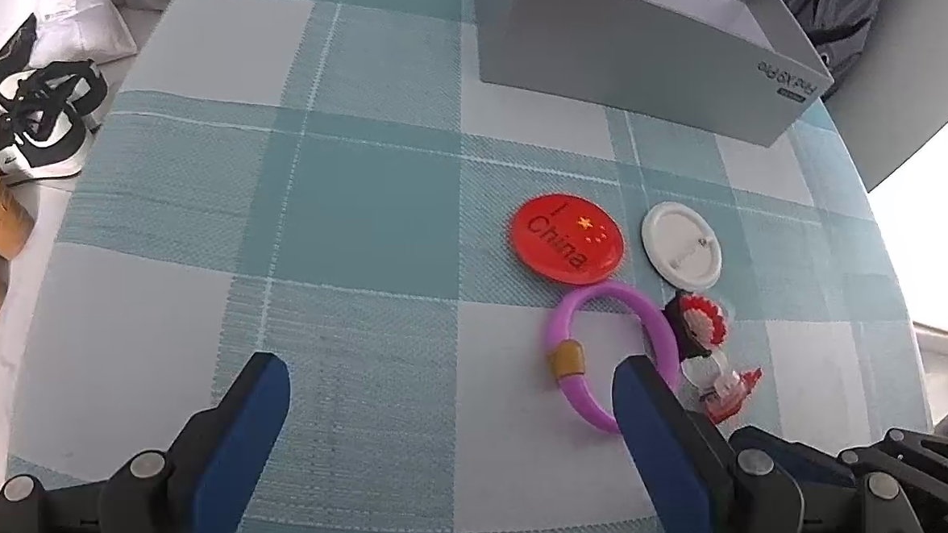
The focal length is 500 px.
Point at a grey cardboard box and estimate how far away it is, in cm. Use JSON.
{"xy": [594, 5], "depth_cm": 17.7}
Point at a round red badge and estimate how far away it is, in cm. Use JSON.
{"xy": [563, 235], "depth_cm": 17.6}
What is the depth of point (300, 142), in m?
0.180
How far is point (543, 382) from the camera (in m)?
0.157
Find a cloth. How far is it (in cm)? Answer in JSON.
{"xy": [308, 176], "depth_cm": 17.4}
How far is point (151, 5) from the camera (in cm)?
74.0
